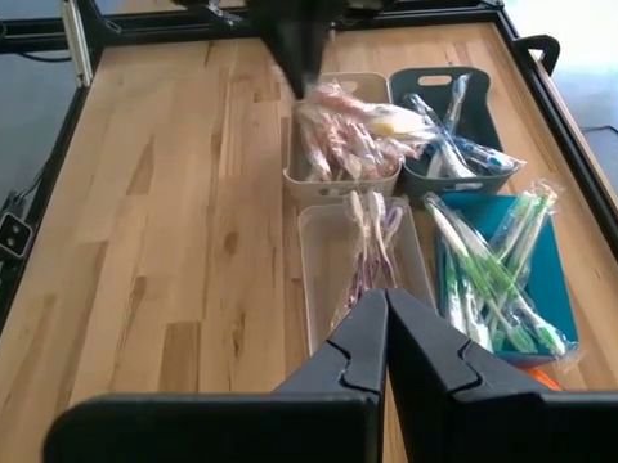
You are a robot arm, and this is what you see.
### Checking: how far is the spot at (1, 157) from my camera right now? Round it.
185 centimetres.

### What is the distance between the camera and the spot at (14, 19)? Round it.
82 centimetres.

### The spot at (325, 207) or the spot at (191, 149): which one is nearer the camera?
The spot at (325, 207).

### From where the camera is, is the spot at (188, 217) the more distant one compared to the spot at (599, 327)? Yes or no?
Yes.

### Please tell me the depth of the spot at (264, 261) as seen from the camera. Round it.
51 centimetres.

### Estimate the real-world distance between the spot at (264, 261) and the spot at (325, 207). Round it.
10 centimetres.

